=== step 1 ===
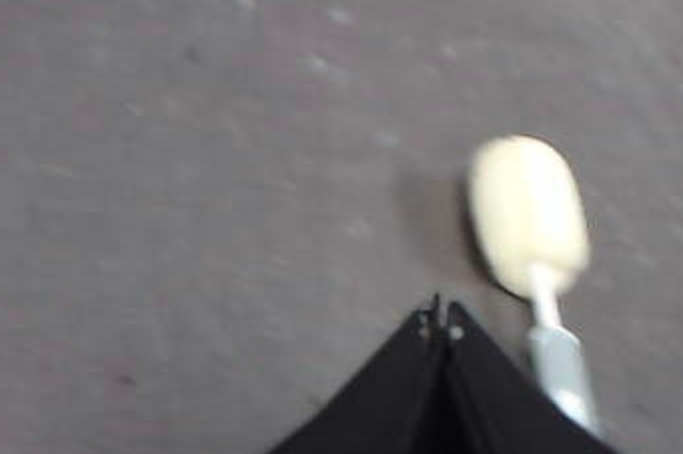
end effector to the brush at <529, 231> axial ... 27.7cm
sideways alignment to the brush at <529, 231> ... right: 4.1cm
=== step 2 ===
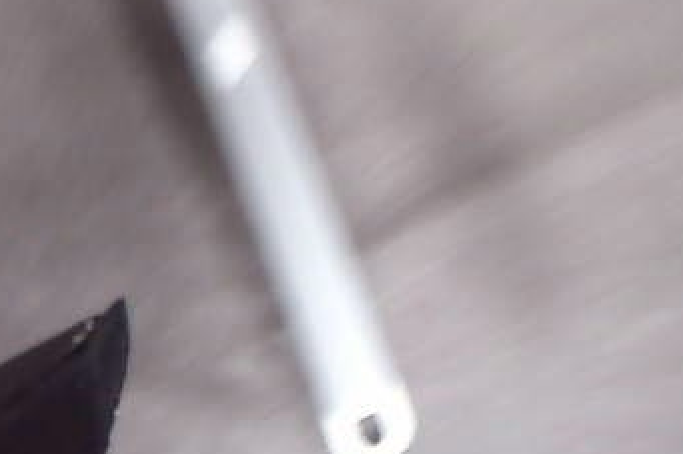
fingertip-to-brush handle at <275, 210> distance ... 15.5cm
